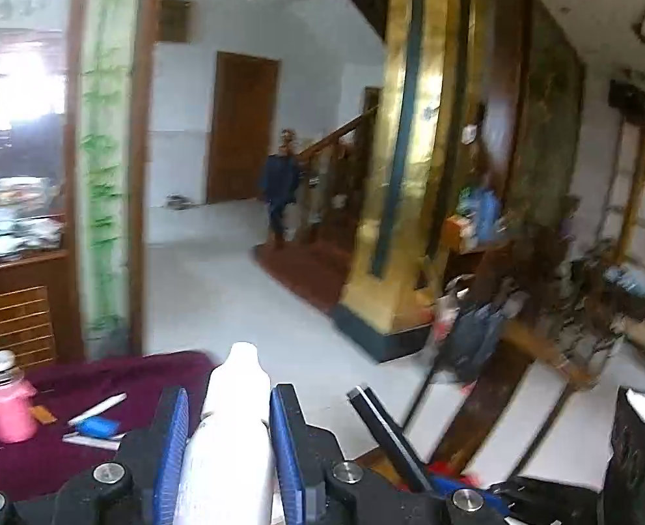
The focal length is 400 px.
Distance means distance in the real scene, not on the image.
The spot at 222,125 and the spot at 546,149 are 3.89 m apart.
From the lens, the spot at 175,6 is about 3.91 m away.
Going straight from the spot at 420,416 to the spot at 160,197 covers 4.07 m.
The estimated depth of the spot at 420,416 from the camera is 2.03 m.
